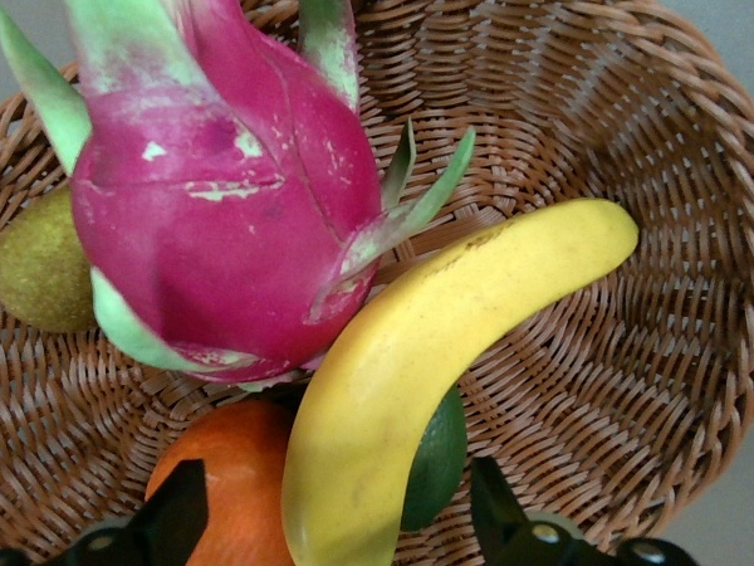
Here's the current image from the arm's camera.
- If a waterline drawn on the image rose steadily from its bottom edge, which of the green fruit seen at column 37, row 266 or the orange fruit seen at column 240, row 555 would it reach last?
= the green fruit
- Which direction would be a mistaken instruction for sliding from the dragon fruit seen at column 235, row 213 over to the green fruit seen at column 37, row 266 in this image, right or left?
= right
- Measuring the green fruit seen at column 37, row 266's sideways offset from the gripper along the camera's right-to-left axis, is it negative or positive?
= positive
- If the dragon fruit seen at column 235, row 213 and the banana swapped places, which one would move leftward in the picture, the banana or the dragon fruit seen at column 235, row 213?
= the banana
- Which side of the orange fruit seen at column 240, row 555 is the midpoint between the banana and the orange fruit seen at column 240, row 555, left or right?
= right
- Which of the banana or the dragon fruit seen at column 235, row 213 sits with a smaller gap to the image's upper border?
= the dragon fruit
